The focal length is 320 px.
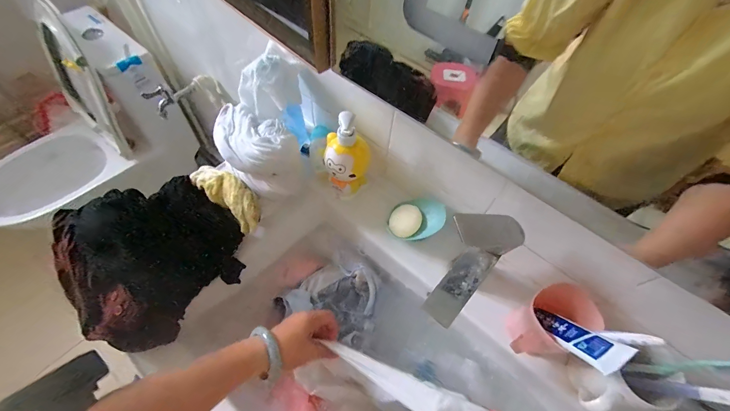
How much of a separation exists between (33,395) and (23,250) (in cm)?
121.4

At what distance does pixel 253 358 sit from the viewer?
37.1cm

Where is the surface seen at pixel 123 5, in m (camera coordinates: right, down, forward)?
(-0.746, -0.619, 0.990)

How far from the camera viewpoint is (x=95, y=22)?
100.6 cm

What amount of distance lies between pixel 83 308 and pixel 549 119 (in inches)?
33.29

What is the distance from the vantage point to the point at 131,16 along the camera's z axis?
1014 mm

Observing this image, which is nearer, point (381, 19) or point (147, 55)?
point (147, 55)

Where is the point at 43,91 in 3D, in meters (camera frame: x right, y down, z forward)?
(-1.578, -0.558, 1.570)

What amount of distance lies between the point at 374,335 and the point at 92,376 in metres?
0.375

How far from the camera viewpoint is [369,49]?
68.4 centimetres

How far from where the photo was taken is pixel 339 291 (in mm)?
579

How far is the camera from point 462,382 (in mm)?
525

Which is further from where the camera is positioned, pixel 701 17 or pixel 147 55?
pixel 147 55

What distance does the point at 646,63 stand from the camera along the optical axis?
476 millimetres

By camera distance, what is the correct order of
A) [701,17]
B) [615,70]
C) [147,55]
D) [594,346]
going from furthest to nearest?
[147,55]
[615,70]
[701,17]
[594,346]

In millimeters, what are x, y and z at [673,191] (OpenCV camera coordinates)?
(546, -24, 567)

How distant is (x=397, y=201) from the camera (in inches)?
23.08

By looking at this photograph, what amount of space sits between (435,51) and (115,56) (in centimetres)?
167.8

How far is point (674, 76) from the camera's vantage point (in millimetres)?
462

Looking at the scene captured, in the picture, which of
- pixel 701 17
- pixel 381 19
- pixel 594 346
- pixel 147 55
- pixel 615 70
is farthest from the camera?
pixel 381 19

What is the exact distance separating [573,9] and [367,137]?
1.257ft

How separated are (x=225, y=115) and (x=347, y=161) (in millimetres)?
243

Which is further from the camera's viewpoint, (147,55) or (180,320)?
(147,55)
